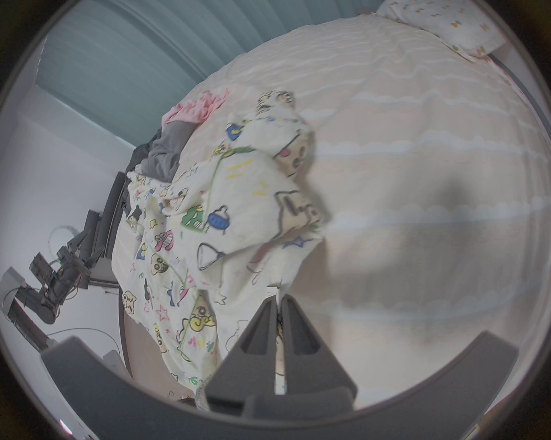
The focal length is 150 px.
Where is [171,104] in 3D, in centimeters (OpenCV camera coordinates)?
(-108.4, -121.0, 110.4)

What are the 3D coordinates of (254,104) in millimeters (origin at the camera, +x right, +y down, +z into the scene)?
(-39, -223, 242)

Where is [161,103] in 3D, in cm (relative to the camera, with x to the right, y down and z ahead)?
(-120.5, -123.1, 105.7)

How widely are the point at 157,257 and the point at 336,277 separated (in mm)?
286

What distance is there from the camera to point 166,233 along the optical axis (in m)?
0.242

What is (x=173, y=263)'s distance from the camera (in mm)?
209

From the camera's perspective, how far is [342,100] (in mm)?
152

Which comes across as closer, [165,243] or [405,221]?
[405,221]

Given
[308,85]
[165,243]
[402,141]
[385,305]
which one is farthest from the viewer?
[165,243]

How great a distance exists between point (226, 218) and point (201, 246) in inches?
1.08

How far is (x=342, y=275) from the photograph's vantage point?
105 millimetres

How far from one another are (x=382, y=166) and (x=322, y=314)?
13.4cm

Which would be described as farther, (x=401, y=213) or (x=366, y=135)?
(x=366, y=135)

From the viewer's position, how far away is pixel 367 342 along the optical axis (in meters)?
0.078

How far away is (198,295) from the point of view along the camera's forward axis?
5.86 inches

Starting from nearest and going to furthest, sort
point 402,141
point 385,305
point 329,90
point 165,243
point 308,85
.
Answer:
point 385,305, point 402,141, point 329,90, point 308,85, point 165,243

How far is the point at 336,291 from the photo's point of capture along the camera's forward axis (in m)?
0.104

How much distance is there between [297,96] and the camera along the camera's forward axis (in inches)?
7.68

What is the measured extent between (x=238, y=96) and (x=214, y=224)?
378mm

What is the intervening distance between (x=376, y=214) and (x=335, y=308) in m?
0.082

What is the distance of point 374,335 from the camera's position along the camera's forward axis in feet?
0.255

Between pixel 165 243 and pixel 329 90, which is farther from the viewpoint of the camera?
pixel 165 243

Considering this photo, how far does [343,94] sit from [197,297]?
32.3 centimetres
